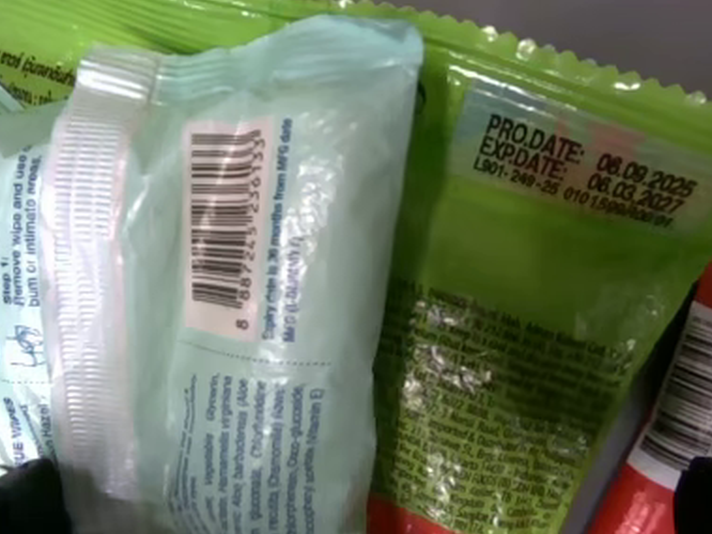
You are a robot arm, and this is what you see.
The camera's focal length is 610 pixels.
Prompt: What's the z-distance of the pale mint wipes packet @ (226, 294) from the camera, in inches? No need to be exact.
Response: 3 inches

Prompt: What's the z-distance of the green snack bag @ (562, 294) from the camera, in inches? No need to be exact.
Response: 4 inches

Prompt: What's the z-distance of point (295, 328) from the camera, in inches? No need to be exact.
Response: 3 inches

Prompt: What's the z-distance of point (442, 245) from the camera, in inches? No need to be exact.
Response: 4 inches

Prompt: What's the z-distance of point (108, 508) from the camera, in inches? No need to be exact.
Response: 3 inches

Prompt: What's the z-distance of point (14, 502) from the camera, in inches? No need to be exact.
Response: 3 inches

